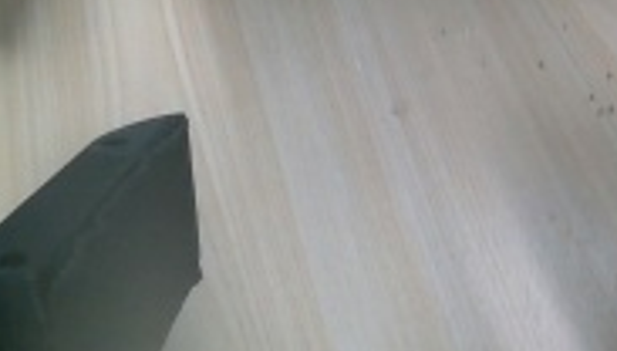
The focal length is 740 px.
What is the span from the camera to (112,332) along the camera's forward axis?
79 millimetres

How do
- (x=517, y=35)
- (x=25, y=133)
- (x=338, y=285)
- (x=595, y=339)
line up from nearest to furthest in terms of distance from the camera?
(x=595, y=339) < (x=338, y=285) < (x=517, y=35) < (x=25, y=133)

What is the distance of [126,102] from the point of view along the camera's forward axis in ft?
0.867

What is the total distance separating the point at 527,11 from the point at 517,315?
0.348ft

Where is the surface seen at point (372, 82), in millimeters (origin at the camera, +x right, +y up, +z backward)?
(22, 31, -246)

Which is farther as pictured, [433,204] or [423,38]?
[423,38]

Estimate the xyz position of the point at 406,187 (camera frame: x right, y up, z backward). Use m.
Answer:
(0.031, -0.004, -0.227)

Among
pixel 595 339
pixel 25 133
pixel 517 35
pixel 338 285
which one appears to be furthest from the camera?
pixel 25 133

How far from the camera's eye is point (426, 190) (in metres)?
0.225

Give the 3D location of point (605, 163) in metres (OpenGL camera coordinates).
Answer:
(0.091, 0.003, -0.216)

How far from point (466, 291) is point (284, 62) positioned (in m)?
0.102

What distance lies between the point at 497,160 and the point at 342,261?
57mm

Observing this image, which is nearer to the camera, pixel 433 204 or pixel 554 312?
pixel 554 312

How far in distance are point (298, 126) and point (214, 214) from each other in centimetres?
3.9

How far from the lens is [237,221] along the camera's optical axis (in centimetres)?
23.5

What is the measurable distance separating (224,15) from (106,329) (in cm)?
20.8

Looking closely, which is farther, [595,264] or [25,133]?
[25,133]

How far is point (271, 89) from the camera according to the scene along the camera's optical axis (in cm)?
25.4

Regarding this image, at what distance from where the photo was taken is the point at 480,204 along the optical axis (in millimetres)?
220

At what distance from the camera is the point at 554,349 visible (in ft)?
0.649

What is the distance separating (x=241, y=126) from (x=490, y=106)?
0.083 metres

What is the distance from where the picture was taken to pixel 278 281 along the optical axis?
22.4cm

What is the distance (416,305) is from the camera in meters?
0.211
